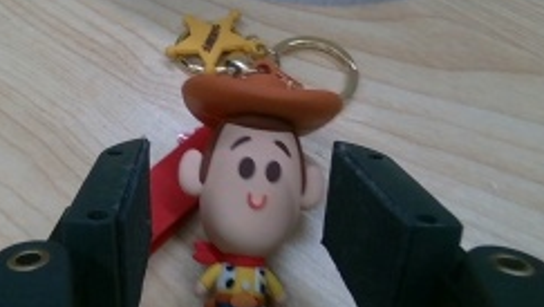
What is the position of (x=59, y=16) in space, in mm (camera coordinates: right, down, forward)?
(-79, -51, 172)

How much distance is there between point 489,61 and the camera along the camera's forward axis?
0.17 m

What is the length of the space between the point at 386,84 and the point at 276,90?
7.4 cm

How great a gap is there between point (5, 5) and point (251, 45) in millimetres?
98

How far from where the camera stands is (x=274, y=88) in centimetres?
9.8

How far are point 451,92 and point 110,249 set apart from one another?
0.13m

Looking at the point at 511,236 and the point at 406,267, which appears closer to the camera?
the point at 406,267

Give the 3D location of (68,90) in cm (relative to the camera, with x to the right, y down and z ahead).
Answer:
(-6.8, -2.1, 15.4)

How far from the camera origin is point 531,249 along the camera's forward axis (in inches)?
5.34

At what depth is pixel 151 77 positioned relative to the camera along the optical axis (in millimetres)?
159

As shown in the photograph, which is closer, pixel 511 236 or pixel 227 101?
pixel 227 101

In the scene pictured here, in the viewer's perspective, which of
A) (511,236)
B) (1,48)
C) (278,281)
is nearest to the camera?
(278,281)

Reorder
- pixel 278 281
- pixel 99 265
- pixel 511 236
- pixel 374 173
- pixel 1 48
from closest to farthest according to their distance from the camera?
pixel 99 265 → pixel 374 173 → pixel 278 281 → pixel 511 236 → pixel 1 48

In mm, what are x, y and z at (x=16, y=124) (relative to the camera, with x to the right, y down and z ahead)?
(-82, -9, 146)

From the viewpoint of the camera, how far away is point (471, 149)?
0.15 m

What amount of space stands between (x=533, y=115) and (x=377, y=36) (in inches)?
2.09

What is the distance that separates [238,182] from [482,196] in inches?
3.14

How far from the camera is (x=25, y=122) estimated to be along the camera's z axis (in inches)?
5.79

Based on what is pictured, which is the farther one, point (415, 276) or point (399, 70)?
point (399, 70)

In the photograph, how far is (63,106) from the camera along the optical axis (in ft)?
0.50

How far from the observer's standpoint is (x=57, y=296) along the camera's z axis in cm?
5.8

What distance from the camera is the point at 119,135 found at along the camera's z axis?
147 mm
